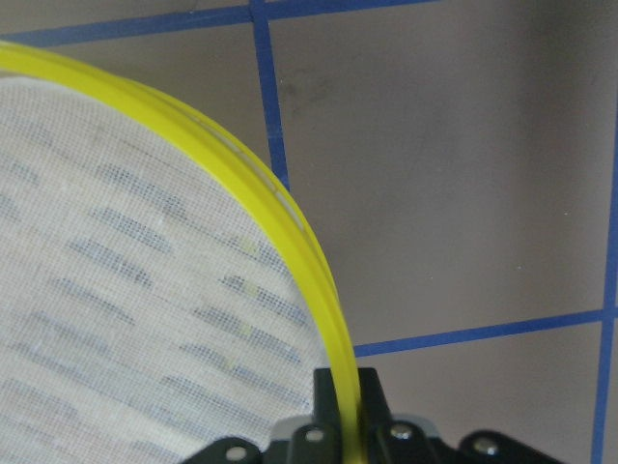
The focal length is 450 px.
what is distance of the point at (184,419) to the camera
Close to 162 mm.
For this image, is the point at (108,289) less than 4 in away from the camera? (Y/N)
N.
